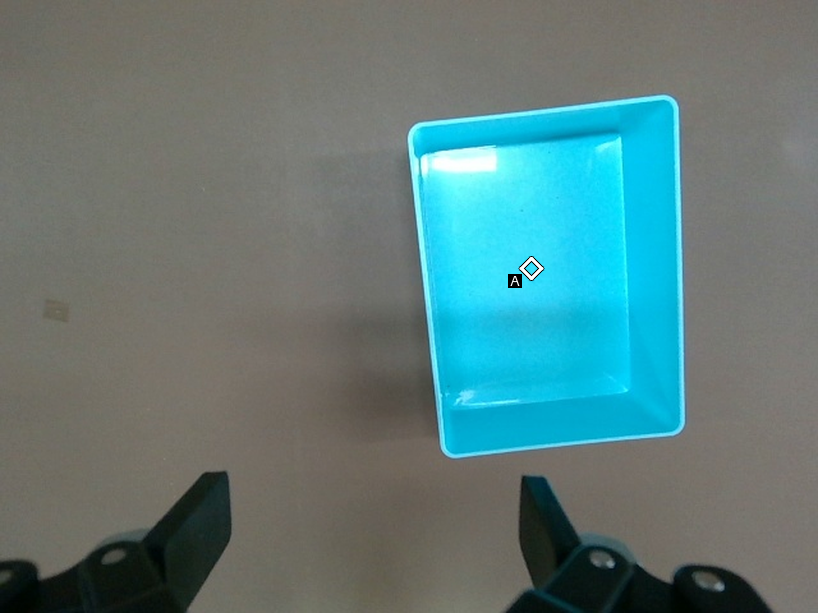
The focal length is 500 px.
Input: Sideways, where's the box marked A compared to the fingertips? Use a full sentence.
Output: The sideways correction needed to align the end effector with the box marked A is 14.8 cm right.
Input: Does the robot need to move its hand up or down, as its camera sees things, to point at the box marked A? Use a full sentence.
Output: To line up on the box marked A, the camera view shows the gripper should go up.
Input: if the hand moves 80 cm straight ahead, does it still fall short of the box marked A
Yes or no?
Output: no
